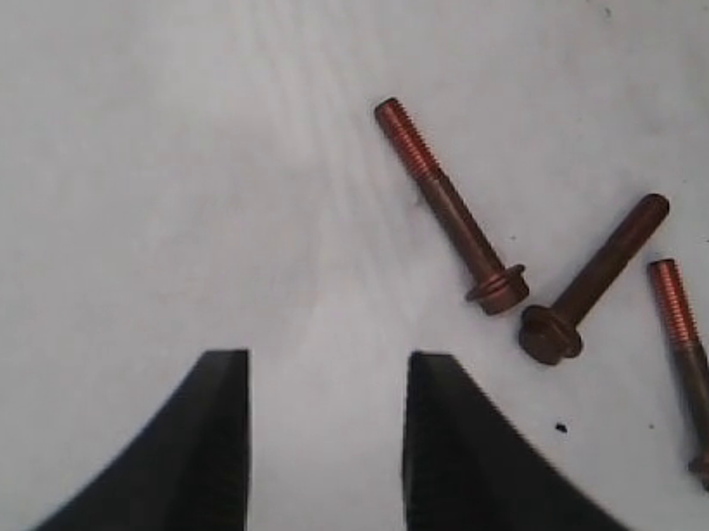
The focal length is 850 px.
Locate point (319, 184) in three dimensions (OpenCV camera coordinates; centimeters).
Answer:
(-1.1, -2.4, 25.5)

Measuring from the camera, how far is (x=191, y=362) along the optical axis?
236mm

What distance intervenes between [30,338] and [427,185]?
0.121 metres

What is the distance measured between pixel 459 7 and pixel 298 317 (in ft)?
0.382

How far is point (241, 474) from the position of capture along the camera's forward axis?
109 millimetres

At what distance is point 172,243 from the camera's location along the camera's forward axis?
23.8 cm

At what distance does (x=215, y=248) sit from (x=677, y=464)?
161mm

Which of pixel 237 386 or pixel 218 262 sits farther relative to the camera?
pixel 218 262

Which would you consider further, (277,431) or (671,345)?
(671,345)

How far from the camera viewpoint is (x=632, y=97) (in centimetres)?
29.6

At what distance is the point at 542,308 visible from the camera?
262mm

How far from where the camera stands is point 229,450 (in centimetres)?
9.8

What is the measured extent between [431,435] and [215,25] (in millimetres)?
181

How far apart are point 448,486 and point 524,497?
1.2cm

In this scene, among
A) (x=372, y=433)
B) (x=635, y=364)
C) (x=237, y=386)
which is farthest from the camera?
(x=635, y=364)

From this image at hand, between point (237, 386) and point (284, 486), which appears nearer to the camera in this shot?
point (237, 386)

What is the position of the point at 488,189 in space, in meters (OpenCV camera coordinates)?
(0.043, -0.024, 0.273)

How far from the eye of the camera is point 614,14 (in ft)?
0.979

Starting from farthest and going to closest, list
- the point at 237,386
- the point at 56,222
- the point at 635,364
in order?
1. the point at 635,364
2. the point at 56,222
3. the point at 237,386

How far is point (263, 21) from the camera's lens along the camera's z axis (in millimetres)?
255

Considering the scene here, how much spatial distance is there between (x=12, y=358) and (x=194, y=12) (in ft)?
0.361

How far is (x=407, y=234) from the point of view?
26.2 cm

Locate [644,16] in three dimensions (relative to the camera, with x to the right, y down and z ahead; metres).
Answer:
(0.103, -0.089, 0.302)
